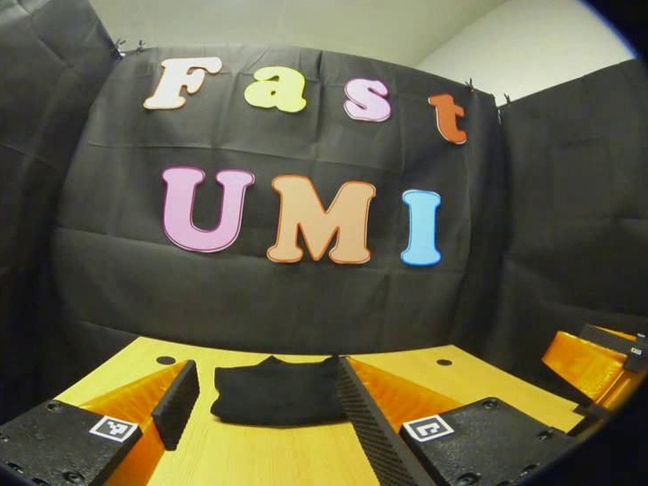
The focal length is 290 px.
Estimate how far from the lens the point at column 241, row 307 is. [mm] 847
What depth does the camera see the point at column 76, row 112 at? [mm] 593
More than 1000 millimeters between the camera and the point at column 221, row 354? no
